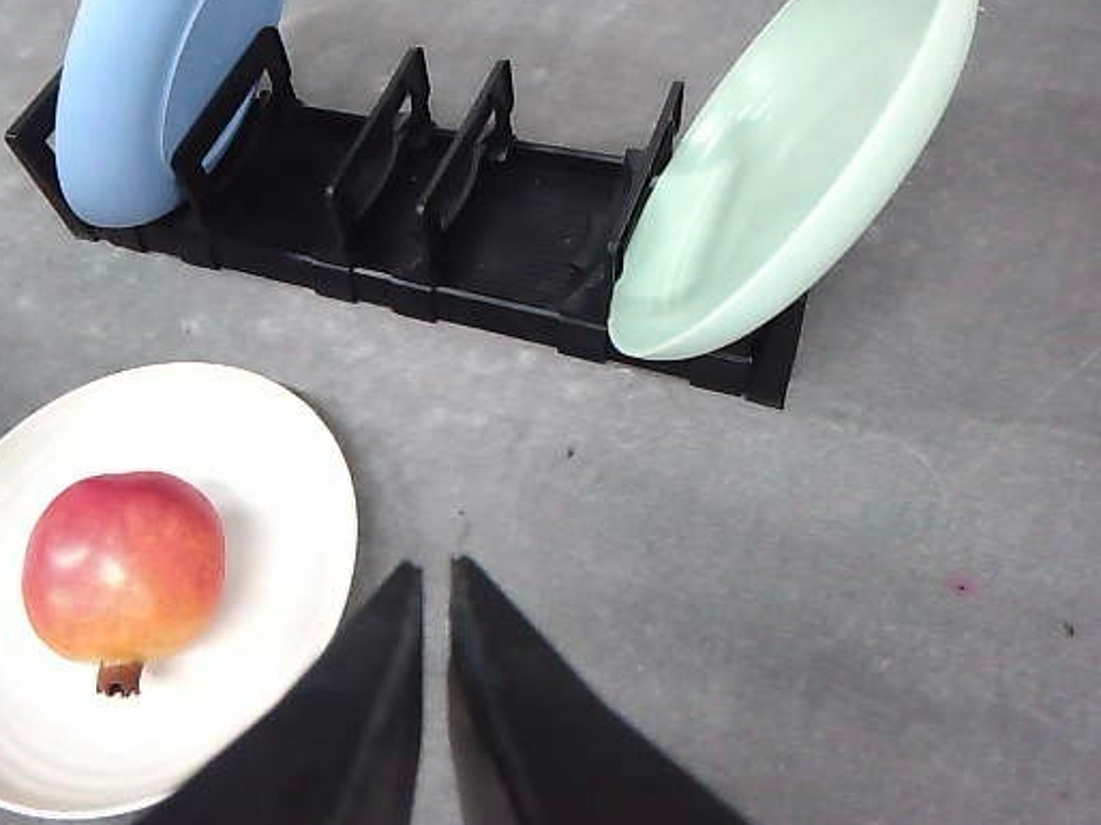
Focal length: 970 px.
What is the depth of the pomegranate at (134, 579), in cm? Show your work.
Actual span ≈ 7.7 cm
Opposite edges: (55, 500), (194, 639)
Span in the image = sqrt((194 - 55)^2 + (639 - 500)^2) = 197 px
Distance = focal length * actual span / span in the image = 970 * 7.7 / 197 = 37.9 cm
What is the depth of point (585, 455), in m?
0.433
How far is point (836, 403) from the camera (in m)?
0.426
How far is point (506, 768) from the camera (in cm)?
7.8
